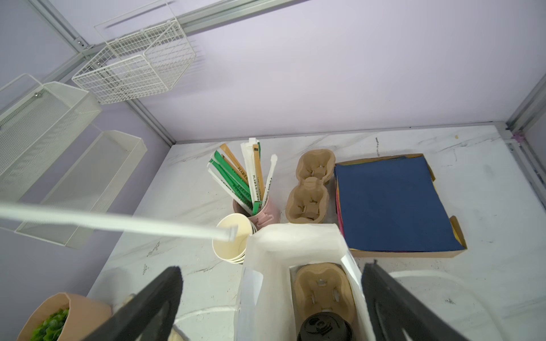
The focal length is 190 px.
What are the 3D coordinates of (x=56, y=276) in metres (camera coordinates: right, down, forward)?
(-0.599, 0.290, 0.537)

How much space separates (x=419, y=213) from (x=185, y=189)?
2.259 feet

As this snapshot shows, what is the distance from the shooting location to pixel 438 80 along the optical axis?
471mm

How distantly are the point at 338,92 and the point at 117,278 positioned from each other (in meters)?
0.83

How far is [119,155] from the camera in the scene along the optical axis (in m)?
0.67

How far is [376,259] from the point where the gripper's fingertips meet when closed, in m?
0.41

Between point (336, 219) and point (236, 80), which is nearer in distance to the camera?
point (336, 219)

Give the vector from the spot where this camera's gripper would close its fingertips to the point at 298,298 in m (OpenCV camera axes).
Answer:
(0.058, 0.195, 0.285)

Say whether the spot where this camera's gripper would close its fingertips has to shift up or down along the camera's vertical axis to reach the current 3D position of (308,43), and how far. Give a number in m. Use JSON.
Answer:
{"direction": "up", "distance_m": 0.330}

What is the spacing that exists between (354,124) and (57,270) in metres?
0.97

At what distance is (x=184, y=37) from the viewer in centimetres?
48.2

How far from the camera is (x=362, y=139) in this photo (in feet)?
1.95

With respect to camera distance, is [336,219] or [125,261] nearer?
[336,219]

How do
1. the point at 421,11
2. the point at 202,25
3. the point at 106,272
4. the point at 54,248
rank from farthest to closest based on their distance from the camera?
1. the point at 106,272
2. the point at 54,248
3. the point at 202,25
4. the point at 421,11

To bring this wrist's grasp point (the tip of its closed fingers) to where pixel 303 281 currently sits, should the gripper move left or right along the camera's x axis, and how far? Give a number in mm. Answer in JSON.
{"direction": "right", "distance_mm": 71}

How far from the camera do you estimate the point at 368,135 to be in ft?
1.96

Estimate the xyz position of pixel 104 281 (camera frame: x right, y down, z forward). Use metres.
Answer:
(-0.507, 0.330, 0.585)

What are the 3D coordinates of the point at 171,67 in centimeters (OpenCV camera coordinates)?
(-28.9, -27.1, 56.1)

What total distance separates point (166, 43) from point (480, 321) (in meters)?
0.86

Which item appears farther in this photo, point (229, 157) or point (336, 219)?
point (336, 219)

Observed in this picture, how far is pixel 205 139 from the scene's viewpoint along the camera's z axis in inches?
33.55

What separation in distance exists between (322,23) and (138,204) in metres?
0.83

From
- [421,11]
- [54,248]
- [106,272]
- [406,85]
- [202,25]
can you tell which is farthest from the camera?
[106,272]

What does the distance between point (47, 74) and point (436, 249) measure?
1023 mm

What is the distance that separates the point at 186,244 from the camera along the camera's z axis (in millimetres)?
572

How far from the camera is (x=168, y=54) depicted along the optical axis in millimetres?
541

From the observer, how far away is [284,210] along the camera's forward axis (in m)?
0.54
